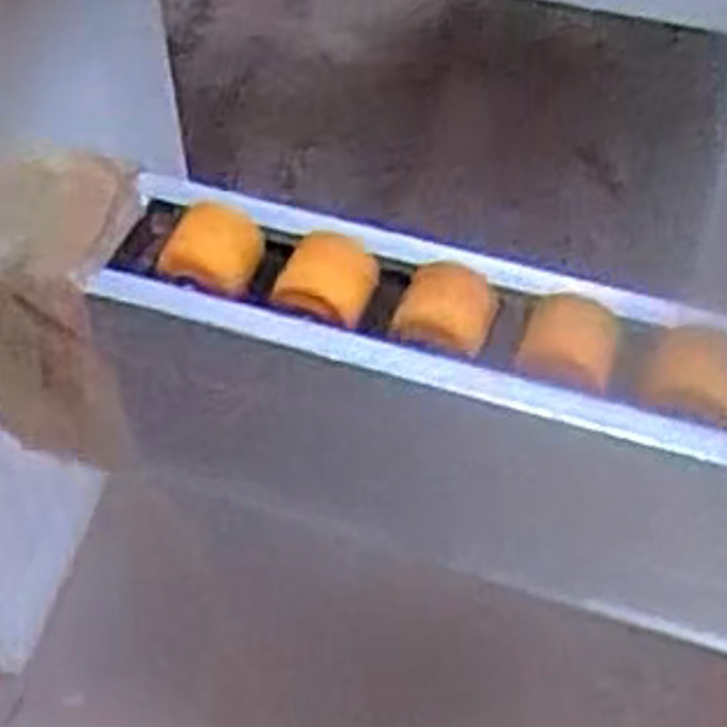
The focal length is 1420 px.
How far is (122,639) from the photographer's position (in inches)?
52.95

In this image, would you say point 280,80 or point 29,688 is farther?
point 280,80

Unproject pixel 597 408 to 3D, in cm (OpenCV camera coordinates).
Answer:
(6.5, 1.3, 39.6)

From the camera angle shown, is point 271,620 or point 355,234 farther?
point 271,620

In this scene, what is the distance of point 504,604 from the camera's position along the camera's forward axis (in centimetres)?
126.5

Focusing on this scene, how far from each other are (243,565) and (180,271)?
931mm

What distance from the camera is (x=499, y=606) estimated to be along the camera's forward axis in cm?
126.1

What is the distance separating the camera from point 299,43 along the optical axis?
1869 millimetres

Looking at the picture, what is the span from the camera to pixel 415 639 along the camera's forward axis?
50.47 inches

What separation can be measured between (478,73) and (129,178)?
141.4cm

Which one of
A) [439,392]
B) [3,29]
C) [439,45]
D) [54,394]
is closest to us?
[439,392]

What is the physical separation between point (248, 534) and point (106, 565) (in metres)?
0.140

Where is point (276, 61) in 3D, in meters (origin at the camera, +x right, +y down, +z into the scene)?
(-0.118, -0.406, 1.893)

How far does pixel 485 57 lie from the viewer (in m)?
1.789

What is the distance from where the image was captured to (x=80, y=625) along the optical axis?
1.354 m

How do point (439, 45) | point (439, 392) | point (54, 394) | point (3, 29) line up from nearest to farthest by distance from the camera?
point (439, 392)
point (54, 394)
point (3, 29)
point (439, 45)

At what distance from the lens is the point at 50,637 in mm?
1338

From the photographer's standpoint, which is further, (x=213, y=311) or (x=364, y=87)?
(x=364, y=87)

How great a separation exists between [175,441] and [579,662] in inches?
33.19

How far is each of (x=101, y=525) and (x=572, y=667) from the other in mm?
455

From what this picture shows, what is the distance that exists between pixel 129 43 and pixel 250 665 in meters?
0.564

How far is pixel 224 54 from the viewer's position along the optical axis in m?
1.901

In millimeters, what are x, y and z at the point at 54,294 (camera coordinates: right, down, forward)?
(-93, -21, 432)
